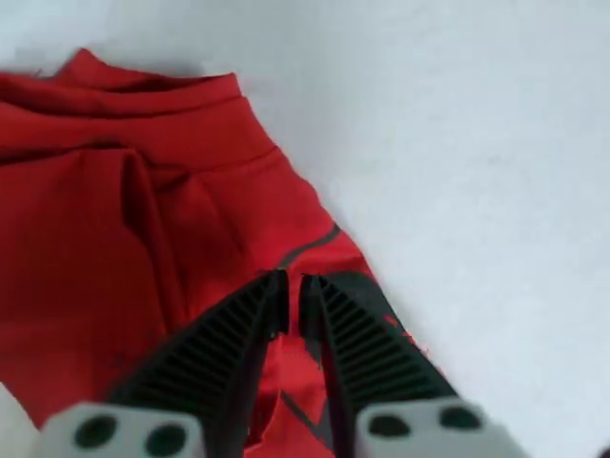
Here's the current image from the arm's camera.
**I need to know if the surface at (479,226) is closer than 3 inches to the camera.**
No.

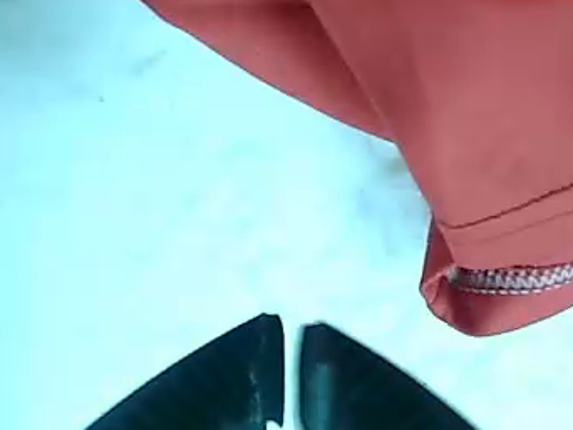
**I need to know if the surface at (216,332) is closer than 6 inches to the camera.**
No.

